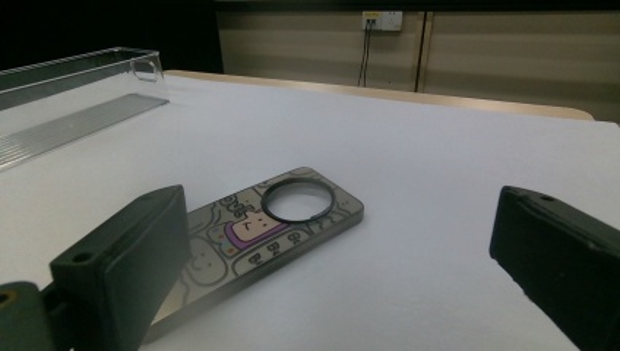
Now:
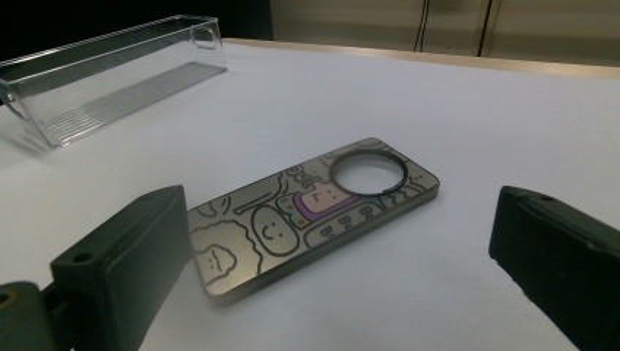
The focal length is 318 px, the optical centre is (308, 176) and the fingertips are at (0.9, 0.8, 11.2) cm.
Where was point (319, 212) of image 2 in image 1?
[249, 240]
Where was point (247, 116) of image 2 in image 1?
[186, 148]
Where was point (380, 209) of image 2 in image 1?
[308, 235]
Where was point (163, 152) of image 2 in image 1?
[93, 186]
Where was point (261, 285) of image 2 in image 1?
[186, 318]
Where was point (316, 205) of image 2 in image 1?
[246, 233]
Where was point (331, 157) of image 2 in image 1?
[264, 186]
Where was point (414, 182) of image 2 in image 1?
[340, 207]
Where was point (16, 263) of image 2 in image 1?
out of view
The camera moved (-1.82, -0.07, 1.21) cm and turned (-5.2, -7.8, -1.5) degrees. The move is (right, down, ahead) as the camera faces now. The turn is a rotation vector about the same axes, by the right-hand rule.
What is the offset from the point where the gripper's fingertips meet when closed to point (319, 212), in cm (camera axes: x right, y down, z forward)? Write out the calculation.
Match in image 1: (249, 240)
Lens distortion: small
Corrected for the turn = (249, 240) rotated by (5.2, 7.8, 1.5) degrees = (292, 209)
Disparity in x = 292 - 319 = -27 px
Pixels from centre = 292 - 308 = -16 px
Depth = (focal length * move right - pixels from centre * move ahead) / disparity = (318 * (-1.82) - (-16) * 1.21) / (-27) = (-578.76 - (-19.36)) / (-27) = -559.4 / (-27) = 20.7 cm
Right of the camera = (x - centre x) * depth / focal length = (319 - 308) * 20.7 / 318 = 0.7 cm
Down from the camera = (y - centre y) * depth / focal length = (212 - 176) * 20.7 / 318 = 2.3 cm
From the fingertips = (right, down, depth) - fingertips = (0.7, 2.3, 20.7) - (0.9, 0.8, 11.2) = (-0.2, 1.5, 9.5) cm
Between the fingers? no
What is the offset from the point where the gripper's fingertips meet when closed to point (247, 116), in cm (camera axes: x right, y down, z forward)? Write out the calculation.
Match in image 1: (186, 148)
Lens distortion: small
Corrected for the turn = (186, 148) rotated by (5.2, 7.8, 1.5) degrees = (233, 118)
Disparity in x = 233 - 247 = -14 px
Pixels from centre = 233 - 308 = -75 px
Depth = (focal length * move right - pixels from centre * move ahead) / disparity = (318 * (-1.82) - (-75) * 1.21) / (-14) = (-578.76 - (-90.75)) / (-14) = -488.01 / (-14) = 34.9 cm
Right of the camera = (x - centre x) * depth / focal length = (247 - 308) * 34.9 / 318 = -6.7 cm
Down from the camera = (y - centre y) * depth / focal length = (116 - 176) * 34.9 / 318 = -6.6 cm
From the fingertips = (right, down, depth) - fingertips = (-6.7, -6.6, 34.9) - (0.9, 0.8, 11.2) = (-7.6, -7.4, 23.7) cm
Between the fingers? no
